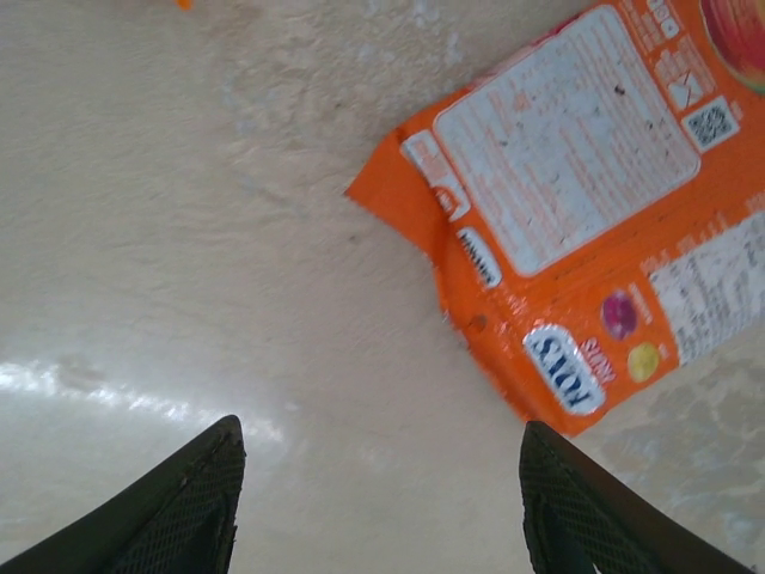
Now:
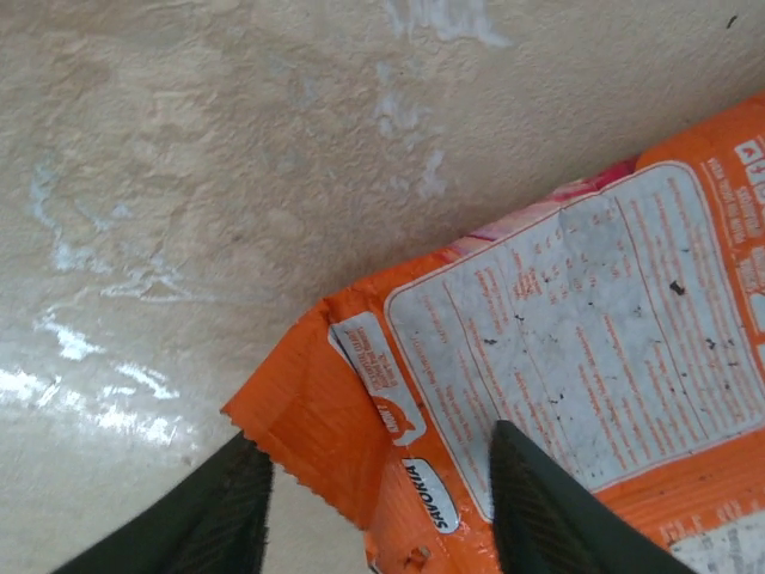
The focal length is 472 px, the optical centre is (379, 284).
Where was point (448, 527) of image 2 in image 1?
[494, 281]
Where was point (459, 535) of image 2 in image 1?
[503, 286]
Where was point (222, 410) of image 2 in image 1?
[345, 193]
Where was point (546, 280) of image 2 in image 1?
[533, 98]
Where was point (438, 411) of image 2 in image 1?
[475, 192]
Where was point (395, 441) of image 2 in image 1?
[450, 218]
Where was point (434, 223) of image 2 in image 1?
[459, 82]
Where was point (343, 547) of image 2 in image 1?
[426, 335]
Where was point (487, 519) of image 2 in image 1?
[519, 273]
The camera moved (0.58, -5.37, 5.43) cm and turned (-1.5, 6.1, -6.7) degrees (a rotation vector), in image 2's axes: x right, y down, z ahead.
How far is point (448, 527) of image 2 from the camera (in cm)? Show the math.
In image 1: (494, 281)
Lens distortion: small
Corrected for the turn = (494, 281) rotated by (1.5, -6.1, 6.7) degrees = (442, 279)
Disparity in y = 279 - 527 = -248 px
Pixels from centre = 279 - 284 = -5 px
Depth = (focal length · move down - pixels from centre · move ahead) / disparity = (472 · (-5.37) - (-5) · 5.43) / (-248) = (-2534.64 - (-27.15)) / (-248) = -2507.49 / (-248) = 10.1 cm
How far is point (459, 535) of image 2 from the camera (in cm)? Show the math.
In image 1: (503, 286)
Lens distortion: small
Corrected for the turn = (503, 286) rotated by (1.5, -6.1, 6.7) degrees = (450, 285)
Disparity in y = 285 - 535 = -250 px
Pixels from centre = 285 - 284 = 1 px
Depth = (focal length · move down - pixels from centre · move ahead) / disparity = (472 · (-5.37) - 1 · 5.43) / (-250) = (-2534.64 - 5.43) / (-250) = -2540.07 / (-250) = 10.2 cm
